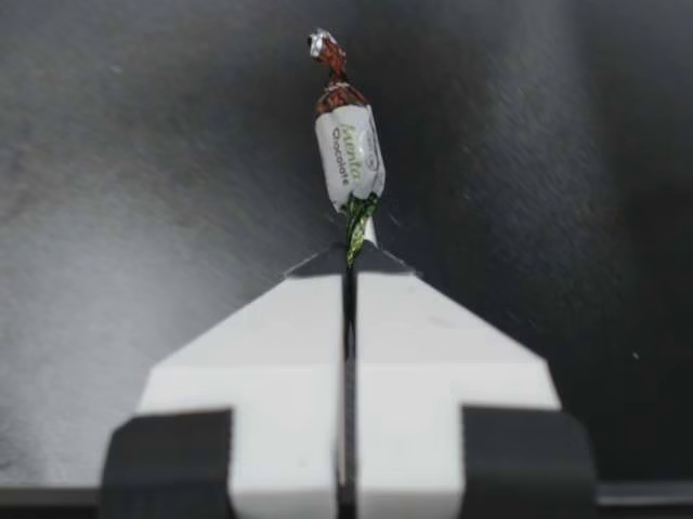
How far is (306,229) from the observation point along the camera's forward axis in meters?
0.36

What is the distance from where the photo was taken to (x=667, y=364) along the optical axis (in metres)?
0.32

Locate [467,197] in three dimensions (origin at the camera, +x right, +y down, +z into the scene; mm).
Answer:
(63, -37, 350)

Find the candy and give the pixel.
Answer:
(350,150)

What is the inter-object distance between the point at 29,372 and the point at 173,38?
0.667ft

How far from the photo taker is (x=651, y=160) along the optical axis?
1.119ft

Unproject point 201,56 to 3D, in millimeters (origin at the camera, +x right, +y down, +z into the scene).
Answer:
(-80, -121, 393)

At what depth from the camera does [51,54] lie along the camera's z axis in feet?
1.34

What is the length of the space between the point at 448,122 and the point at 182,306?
169mm

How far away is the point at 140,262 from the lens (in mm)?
369

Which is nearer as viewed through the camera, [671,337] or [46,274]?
[671,337]

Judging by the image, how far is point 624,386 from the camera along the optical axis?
0.32m

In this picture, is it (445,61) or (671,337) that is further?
(445,61)

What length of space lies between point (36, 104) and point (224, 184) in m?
0.13

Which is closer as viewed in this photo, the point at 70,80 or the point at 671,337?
the point at 671,337

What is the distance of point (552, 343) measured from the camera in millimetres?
328

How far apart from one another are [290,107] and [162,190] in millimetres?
83

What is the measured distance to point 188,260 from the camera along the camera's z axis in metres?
0.36
